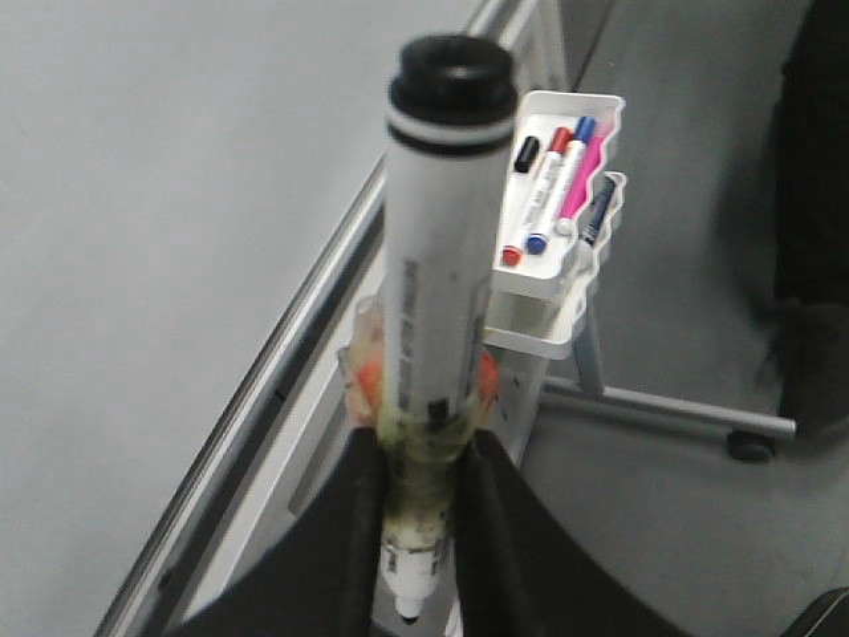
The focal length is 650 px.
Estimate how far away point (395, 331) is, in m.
0.096
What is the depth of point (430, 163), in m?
0.076
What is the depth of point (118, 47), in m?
0.219
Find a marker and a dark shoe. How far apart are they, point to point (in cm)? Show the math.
Marker: at (549, 166), depth ≈ 54.0 cm
Dark shoe: at (815, 339), depth ≈ 97.8 cm
Offset in the image plane ≈ 50.5 cm
Depth offset = 97.8 − 54.0 = 43.8 cm
Straight-line distance = √(offset in the image plane² + depth offset²) = √(50.5² + 43.8²) = 66.8 cm
